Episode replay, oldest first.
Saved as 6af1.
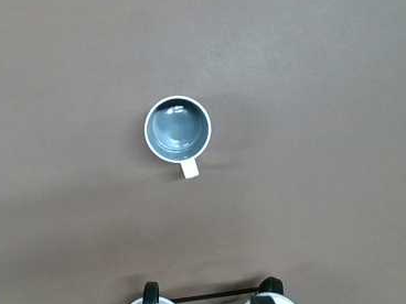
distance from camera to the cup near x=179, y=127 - 0.61m
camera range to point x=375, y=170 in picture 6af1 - 0.64m
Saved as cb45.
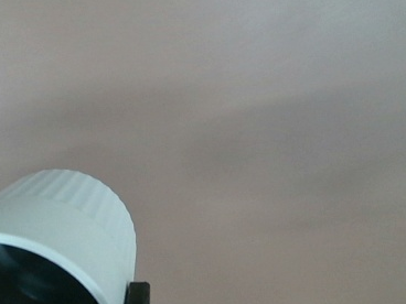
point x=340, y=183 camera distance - 0.38m
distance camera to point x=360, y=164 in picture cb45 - 0.38m
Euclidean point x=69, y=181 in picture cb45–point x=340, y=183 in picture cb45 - 0.26m
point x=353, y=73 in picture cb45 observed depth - 0.36m
